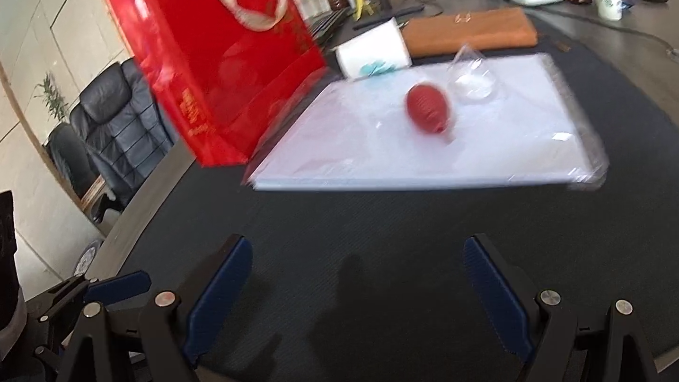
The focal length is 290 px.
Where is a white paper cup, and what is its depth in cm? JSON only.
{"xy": [375, 52], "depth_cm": 35.4}
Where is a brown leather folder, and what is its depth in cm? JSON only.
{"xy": [470, 31], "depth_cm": 37.4}
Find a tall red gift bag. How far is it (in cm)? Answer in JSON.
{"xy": [219, 52], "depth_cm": 29.4}
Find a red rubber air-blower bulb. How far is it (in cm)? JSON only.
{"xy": [427, 108], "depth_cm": 22.3}
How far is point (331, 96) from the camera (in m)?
0.38
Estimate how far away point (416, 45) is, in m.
0.40
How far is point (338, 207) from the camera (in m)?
0.22
